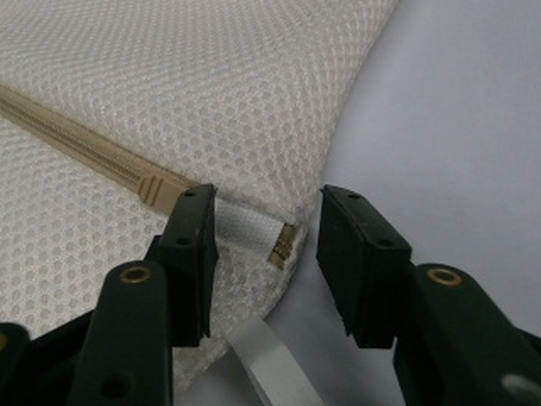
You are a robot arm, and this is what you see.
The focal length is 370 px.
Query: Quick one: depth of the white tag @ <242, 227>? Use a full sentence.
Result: Looking through the camera, the white tag @ <242, 227> is about 0.100 meters away.
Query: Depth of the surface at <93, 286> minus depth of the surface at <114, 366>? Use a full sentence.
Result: The distance from the camera to the surface at <93, 286> exceeds that to the surface at <114, 366> by 0.049 meters.
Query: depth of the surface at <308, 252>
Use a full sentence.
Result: The distance from the camera to the surface at <308, 252> comes out to 0.104 meters.
